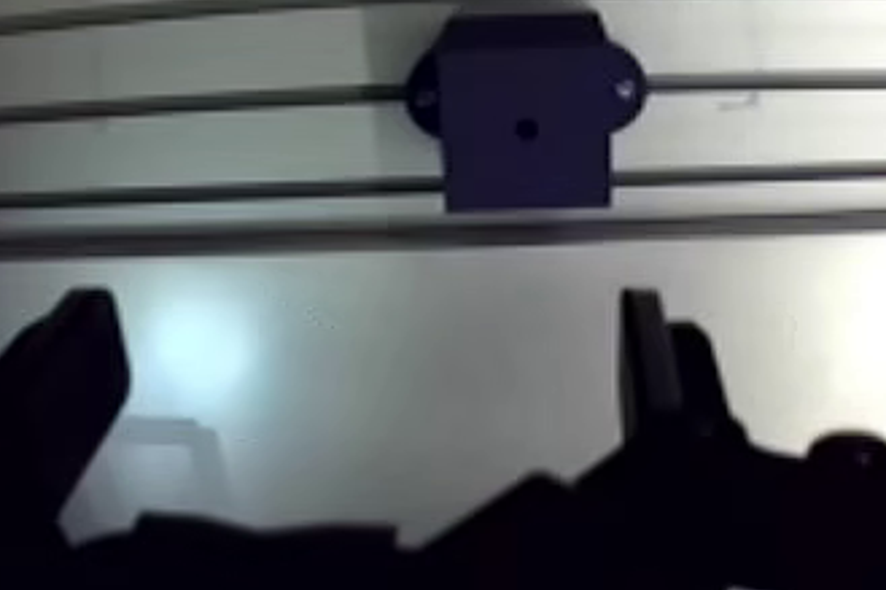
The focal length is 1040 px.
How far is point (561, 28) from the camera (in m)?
0.47
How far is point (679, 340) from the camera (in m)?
0.15
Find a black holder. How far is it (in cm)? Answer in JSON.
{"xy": [526, 87], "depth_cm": 44.1}
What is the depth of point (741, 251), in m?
0.54
